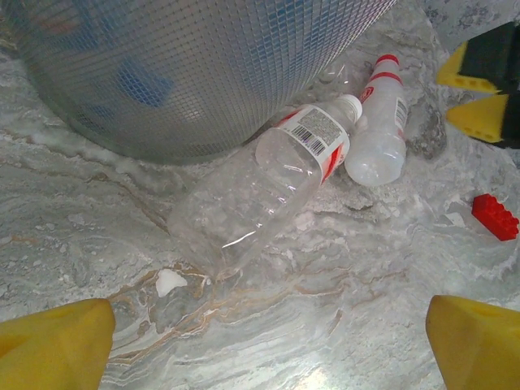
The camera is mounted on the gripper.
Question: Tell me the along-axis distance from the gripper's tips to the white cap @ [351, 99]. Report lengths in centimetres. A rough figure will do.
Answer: 26 centimetres

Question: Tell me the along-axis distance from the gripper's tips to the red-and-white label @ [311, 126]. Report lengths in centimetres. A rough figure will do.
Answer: 19 centimetres

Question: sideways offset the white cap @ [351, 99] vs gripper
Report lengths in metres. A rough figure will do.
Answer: right by 0.08 metres

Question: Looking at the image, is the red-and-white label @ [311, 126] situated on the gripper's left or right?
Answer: right

